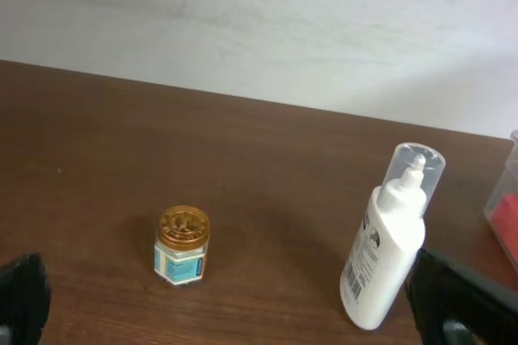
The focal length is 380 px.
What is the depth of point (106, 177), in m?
0.404
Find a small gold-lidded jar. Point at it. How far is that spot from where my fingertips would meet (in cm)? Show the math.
Where the fingertips would meet: pixel (229, 270), depth ≈ 9.5 cm
Small gold-lidded jar: pixel (184, 230), depth ≈ 27.6 cm
Ahead = object depth - fingertip depth = 27.6 - 9.5 = 18.1 cm
Right of the fingertips ≈ -3.5 cm
Down from the fingertips ≈ 3.4 cm
Distance = √(ahead² + right² + down²) = √(18.1² + (-3.5)² + 3.4²) = 18.7 cm
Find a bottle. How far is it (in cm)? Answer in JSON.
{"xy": [389, 240], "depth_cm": 23.1}
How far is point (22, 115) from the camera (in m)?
0.500
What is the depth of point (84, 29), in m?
0.626
